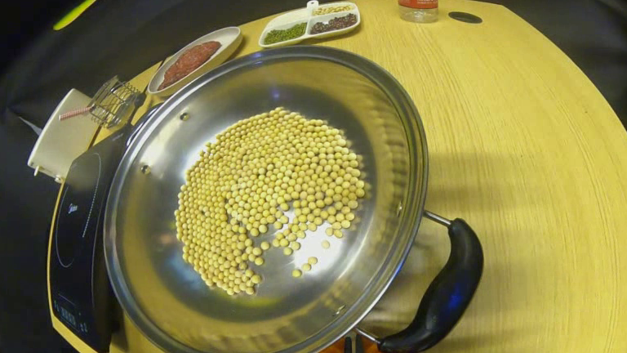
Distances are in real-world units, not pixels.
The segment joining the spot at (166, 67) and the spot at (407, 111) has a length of 530 mm.
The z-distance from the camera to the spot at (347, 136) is 198 mm.
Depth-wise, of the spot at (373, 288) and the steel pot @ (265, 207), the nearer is the spot at (373, 288).
